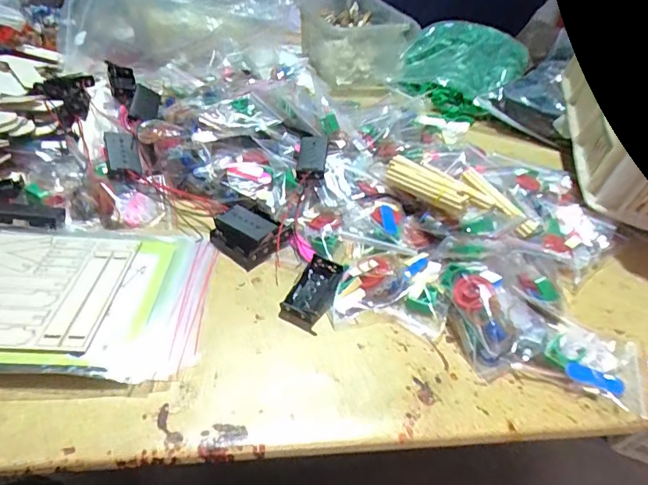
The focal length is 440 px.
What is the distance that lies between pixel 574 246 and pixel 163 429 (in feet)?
1.425

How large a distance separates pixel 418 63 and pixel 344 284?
2.123ft

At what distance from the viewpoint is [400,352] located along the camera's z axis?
1.179 feet

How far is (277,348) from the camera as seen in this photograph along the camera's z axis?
357 mm

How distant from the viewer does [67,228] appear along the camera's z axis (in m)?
0.422

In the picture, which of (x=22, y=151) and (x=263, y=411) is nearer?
(x=263, y=411)

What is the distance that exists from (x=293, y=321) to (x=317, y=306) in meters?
0.025

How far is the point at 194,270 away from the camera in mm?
396

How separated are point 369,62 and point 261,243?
0.634 meters

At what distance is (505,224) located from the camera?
0.429 metres

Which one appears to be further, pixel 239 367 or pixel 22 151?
pixel 22 151

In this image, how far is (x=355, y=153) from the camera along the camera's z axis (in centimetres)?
54.1

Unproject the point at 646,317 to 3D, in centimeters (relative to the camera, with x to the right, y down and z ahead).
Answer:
(31.4, 7.3, 42.1)

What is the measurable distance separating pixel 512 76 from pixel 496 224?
53.9cm

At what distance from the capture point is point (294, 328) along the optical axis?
1.211 ft

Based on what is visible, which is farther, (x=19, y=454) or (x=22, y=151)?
(x=22, y=151)

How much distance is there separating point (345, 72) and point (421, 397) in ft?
2.419

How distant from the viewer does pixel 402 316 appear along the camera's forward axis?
39.1cm

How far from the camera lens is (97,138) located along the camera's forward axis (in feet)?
1.632

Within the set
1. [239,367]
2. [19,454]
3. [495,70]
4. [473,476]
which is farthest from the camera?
[473,476]

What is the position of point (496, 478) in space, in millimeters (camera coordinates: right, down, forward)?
(458, 628, 1161)

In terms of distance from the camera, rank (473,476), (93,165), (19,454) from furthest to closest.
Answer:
(473,476) → (93,165) → (19,454)

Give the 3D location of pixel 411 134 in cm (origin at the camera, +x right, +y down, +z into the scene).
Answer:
(13.2, -16.2, 65.3)
